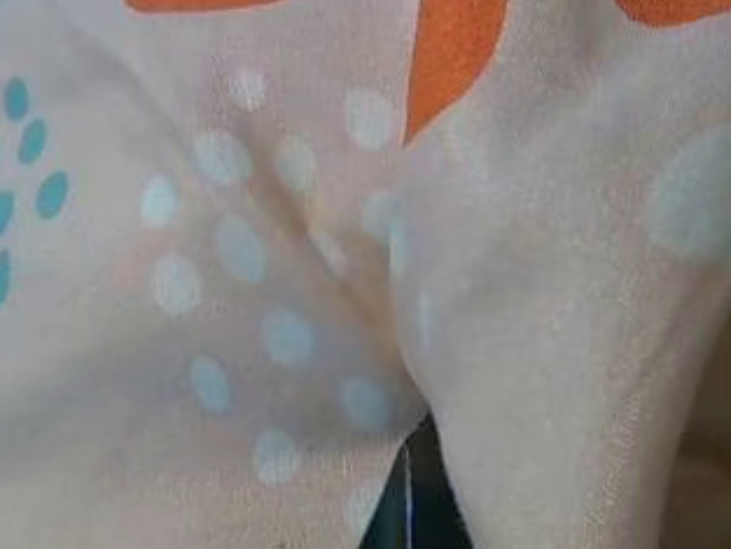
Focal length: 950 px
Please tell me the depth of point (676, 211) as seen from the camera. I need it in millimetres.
That's 69 millimetres.
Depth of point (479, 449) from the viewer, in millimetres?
The camera is 73 millimetres from point (479, 449).
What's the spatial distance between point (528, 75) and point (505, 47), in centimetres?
That's roughly 0.3 centimetres.
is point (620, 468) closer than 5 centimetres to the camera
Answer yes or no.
No.
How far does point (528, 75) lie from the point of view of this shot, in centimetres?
7.7 centimetres from the camera.
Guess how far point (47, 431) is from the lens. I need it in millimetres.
The depth is 122 millimetres.
